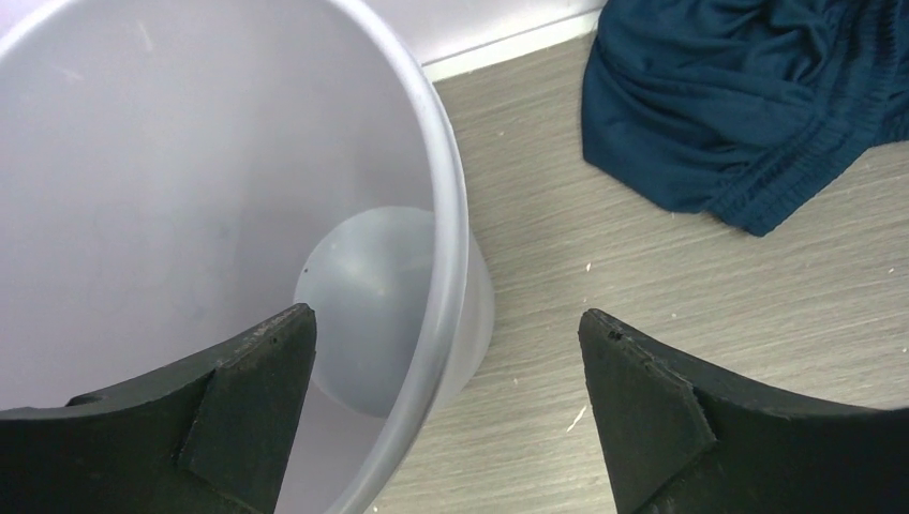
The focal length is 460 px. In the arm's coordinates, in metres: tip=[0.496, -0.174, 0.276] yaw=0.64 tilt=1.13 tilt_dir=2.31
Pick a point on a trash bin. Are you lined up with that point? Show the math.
Trash bin: at (228, 149)
Where the gripper would land if lowered vertically: (446, 315)
Offset right in the picture ≈ -0.151 m
Offset up in the picture ≈ 0.112 m
Picture right, in the arm's axes = (cos(yaw), sin(yaw)) = (cos(0.64), sin(0.64)) = (0.802, 0.597)
Picture up, in the arm's axes = (-sin(yaw), cos(yaw)) = (-0.597, 0.802)
Move = offset right × picture right + offset up × picture up = -0.151 × (0.802, 0.597) + 0.112 × (-0.597, 0.802) = (-0.188, 0.000) m
New position = tip + move = (0.496, -0.174) + (-0.188, 0.000) = (0.308, -0.174) m
Distance to move = √((-0.188)² + 0.000²) = 0.188 m
Lined up (within 0.02 m)? 0.188 ≥ 0.02, so no
